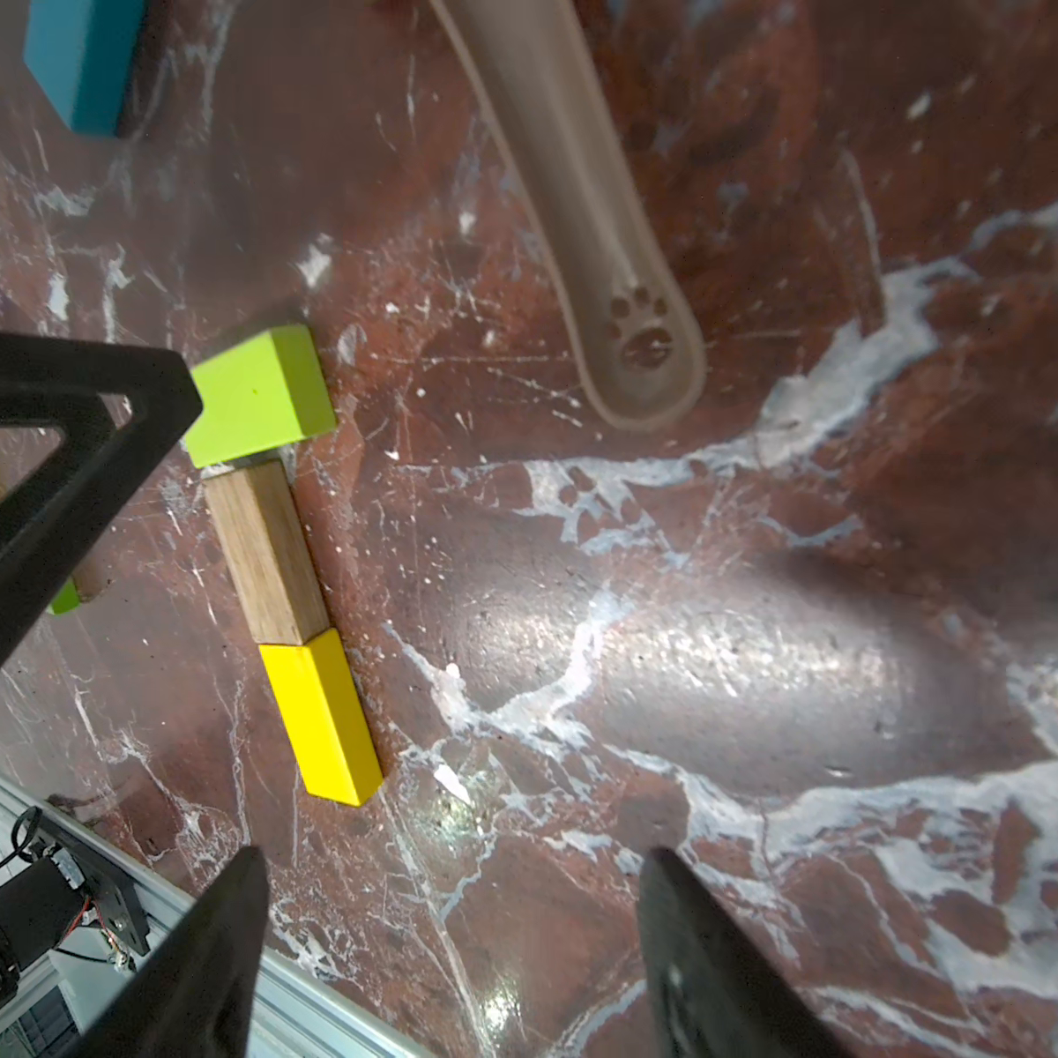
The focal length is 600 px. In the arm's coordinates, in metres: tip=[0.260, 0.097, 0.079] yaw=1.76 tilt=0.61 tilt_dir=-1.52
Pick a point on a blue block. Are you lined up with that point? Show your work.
Blue block: at (78, 41)
Going straight down, the gripper lands at: (621, 647)
Offset right in the image ≈ -0.176 m
Offset up in the image ≈ 0.143 m
Image right, in the arm's axes = (cos(yaw), sin(yaw)) = (cos(1.76), sin(1.76)) = (-0.188, 0.982)
Image up, in the arm's axes = (-sin(yaw), cos(yaw)) = (-0.982, -0.188)
Move = offset right · image right + offset up · image up = -0.176 · (-0.188, 0.982) + 0.143 · (-0.982, -0.188) = (-0.107, -0.200) m
Goal = tip + move = (0.260, 0.097) + (-0.107, -0.200) = (0.153, -0.103) m
Length of the move = √((-0.107)² + (-0.200)²) = 0.227 m
Lined up (within 0.02 m)? 0.227 ≥ 0.02, so no
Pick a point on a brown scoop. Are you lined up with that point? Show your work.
Brown scoop: at (519, 41)
Going straight down, the gripper lands at: (621, 647)
Offset right in the image ≈ -0.022 m
Offset up in the image ≈ 0.117 m
Image right, in the arm's axes = (cos(yaw), sin(yaw)) = (cos(1.76), sin(1.76)) = (-0.188, 0.982)
Image up, in the arm's axes = (-sin(yaw), cos(yaw)) = (-0.982, -0.188)
Move = offset right · image right + offset up · image up = -0.022 · (-0.188, 0.982) + 0.117 · (-0.982, -0.188) = (-0.111, -0.044) m
Goal = tip + move = (0.260, 0.097) + (-0.111, -0.044) = (0.149, 0.053) m
Length of the move = √((-0.111)² + (-0.044)²) = 0.119 m
Lined up (within 0.02 m)? 0.119 ≥ 0.02, so no
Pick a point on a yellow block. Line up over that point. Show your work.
Yellow block: at (308, 670)
Going straight down, the gripper lands at: (621, 647)
Offset right in the image ≈ -0.103 m
Offset up in the image ≈ -0.038 m
Image right, in the arm's axes = (cos(yaw), sin(yaw)) = (cos(1.76), sin(1.76)) = (-0.188, 0.982)
Image up, in the arm's axes = (-sin(yaw), cos(yaw)) = (-0.982, -0.188)
Move = offset right · image right + offset up · image up = -0.103 · (-0.188, 0.982) + (-0.038) · (-0.982, -0.188) = (0.057, -0.094) m
Goal = tip + move = (0.260, 0.097) + (0.057, -0.094) = (0.317, 0.003) m
Length of the move = √(0.057² + (-0.094)²) = 0.110 m
Lined up to begin with (within 0.02 m)? 0.110 ≥ 0.02, so no
